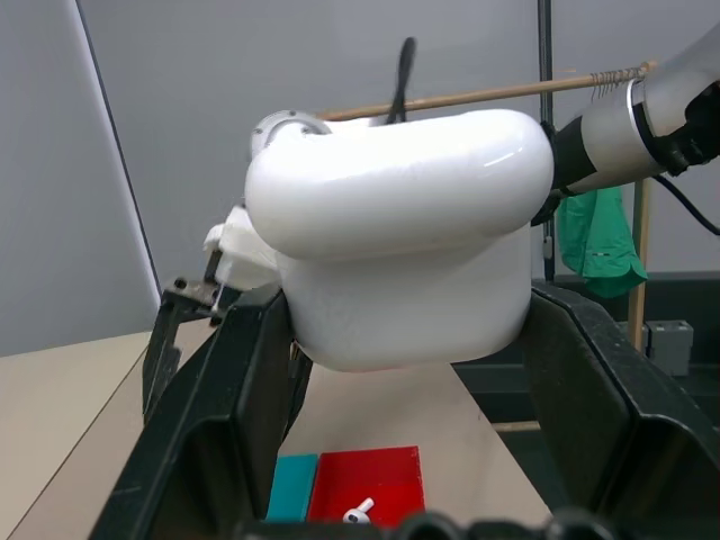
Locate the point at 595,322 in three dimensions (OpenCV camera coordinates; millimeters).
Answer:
(39, 8, 73)

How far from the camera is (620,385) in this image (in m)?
0.061

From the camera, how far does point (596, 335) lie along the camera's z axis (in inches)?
2.75

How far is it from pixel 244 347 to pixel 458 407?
0.359m

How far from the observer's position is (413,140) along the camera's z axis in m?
0.072

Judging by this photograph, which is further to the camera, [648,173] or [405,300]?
[648,173]

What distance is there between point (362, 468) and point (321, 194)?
0.961ft

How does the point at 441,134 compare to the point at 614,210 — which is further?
the point at 614,210

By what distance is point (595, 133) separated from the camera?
12.39 inches

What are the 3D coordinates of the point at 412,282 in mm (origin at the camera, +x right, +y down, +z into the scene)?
(10, 2, 84)

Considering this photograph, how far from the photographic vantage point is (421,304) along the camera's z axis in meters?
0.086

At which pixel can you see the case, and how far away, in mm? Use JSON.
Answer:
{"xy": [404, 235], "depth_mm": 73}

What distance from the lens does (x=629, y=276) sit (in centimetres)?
87.2

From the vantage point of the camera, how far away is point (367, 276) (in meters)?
0.084

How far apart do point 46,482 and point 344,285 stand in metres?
0.452

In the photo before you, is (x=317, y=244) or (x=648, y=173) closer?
(x=317, y=244)

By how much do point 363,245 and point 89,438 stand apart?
1.623 feet

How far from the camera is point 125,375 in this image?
22.43 inches
